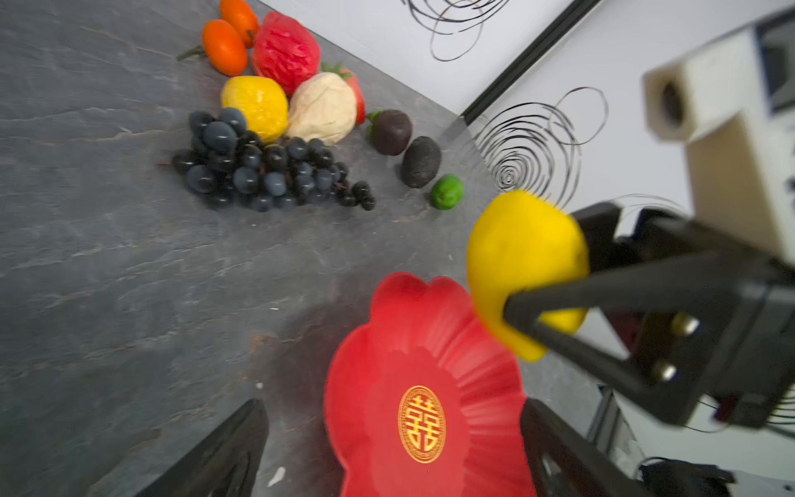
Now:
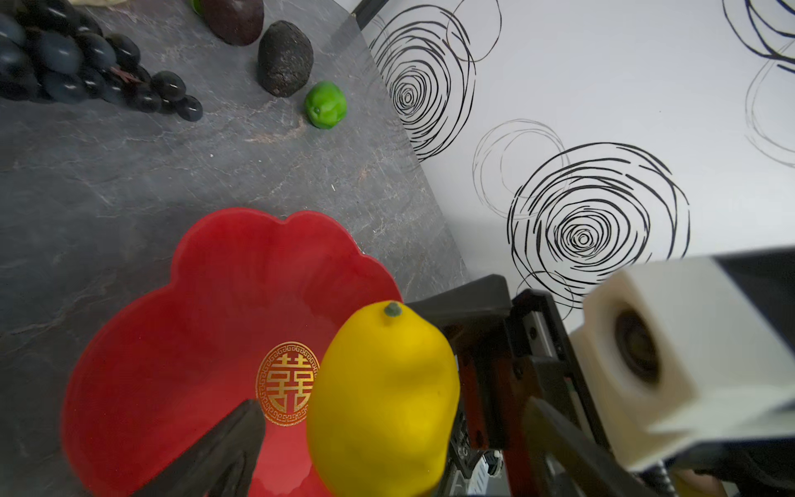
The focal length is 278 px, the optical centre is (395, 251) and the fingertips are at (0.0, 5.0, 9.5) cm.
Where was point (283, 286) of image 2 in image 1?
[418, 335]
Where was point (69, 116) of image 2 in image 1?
[310, 211]
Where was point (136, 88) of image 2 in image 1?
[344, 192]
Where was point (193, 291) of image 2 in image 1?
[376, 329]
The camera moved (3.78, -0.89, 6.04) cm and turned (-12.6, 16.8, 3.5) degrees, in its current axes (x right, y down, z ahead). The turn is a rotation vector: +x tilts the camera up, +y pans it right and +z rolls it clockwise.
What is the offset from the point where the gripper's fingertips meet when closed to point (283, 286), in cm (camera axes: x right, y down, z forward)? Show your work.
Match in image 1: (418, 335)
Lens distortion: small
Without the rotation = (418, 335) rotated by (12.6, -16.8, -3.5) degrees = (339, 273)
Disparity in x = 339 - 283 = 56 px
Pixels from centre = 339 - 395 = -56 px
Depth = (focal length * move right - pixels from centre * move ahead) / disparity = (278 * 3.78 - (-56) * 6.04) / 56 = (1050.84 - (-338.24)) / 56 = 1389.08 / 56 = 24.8 cm
Right of the camera ~ -9.9 cm
Down from the camera ~ 2.9 cm
From the fingertips = (right, down, depth) - fingertips = (-9.9, 2.9, 24.8) - (0.0, 5.0, 9.5) = (-9.9, -2.1, 15.3) cm
Would closing now pinch that exact spot? no
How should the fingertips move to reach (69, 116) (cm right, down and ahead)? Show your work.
Match in image 1: (310, 211)
Lens distortion: small
Without the rotation = (310, 211) rotated by (12.6, -16.8, -3.5) degrees = (194, 143)
Disparity in x = 194 - 69 = 125 px
Pixels from centre = 194 - 395 = -201 px
Depth = (focal length * move right - pixels from centre * move ahead) / disparity = (278 * 3.78 - (-201) * 6.04) / 125 = (1050.84 - (-1214.04)) / 125 = 2264.88 / 125 = 18.1 cm
Right of the camera ~ -21.3 cm
Down from the camera ~ -8.3 cm
From the fingertips = (right, down, depth) - fingertips = (-21.3, -8.3, 18.1) - (0.0, 5.0, 9.5) = (-21.3, -13.3, 8.6) cm
Would closing now pinch that exact spot? no
